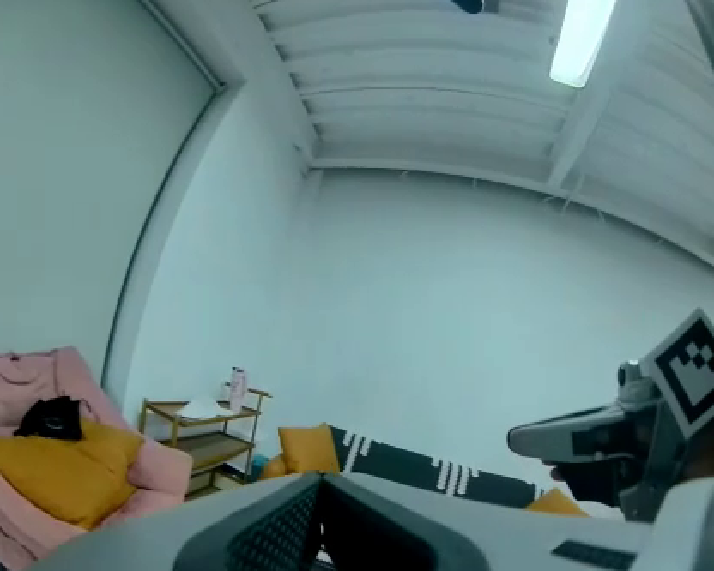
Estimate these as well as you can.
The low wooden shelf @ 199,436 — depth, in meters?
1.27 m
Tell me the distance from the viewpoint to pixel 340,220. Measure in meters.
2.36 m
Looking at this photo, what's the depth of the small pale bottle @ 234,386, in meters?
1.40 m
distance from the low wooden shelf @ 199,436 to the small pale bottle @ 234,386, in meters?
0.42 m
